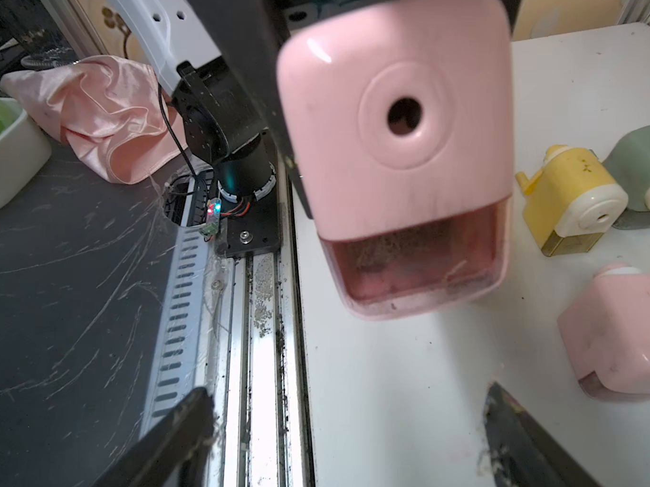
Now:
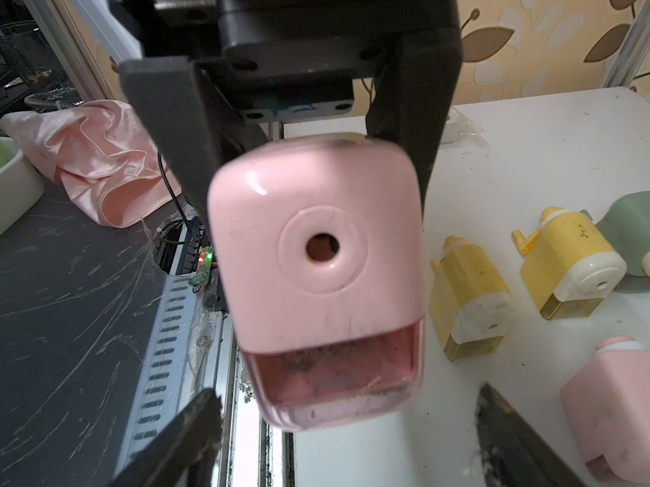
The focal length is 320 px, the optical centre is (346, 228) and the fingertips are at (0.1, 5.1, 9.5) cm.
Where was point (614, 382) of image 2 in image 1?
[608, 303]
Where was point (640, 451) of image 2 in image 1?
[628, 361]
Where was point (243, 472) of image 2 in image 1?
[261, 395]
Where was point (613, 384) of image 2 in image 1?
[607, 305]
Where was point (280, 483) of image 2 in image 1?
[295, 404]
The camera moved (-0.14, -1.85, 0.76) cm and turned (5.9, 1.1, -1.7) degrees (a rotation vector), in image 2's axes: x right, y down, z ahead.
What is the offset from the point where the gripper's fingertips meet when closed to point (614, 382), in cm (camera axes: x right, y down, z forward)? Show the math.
Same point in image 1: (608, 303)
Lens distortion: small, but non-square pixels can throw off triangulation
Estimated depth ≈ 21.1 cm
Right of the camera ≈ 17.7 cm
Down from the camera ≈ 9.6 cm
Offset = (right, down, depth) - fingertips = (17.7, 9.6, 21.1) - (0.1, 5.1, 9.5) = (17.6, 4.5, 11.6) cm
Between the fingers? no
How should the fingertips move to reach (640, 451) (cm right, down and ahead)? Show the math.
Same point in image 1: (628, 361)
Lens distortion: small, but non-square pixels can throw off triangulation
Estimated depth ≈ 19.7 cm
Right of the camera ≈ 18.1 cm
Down from the camera ≈ 12.9 cm
Offset = (right, down, depth) - fingertips = (18.1, 12.9, 19.7) - (0.1, 5.1, 9.5) = (18.0, 7.8, 10.2) cm
Between the fingers? no
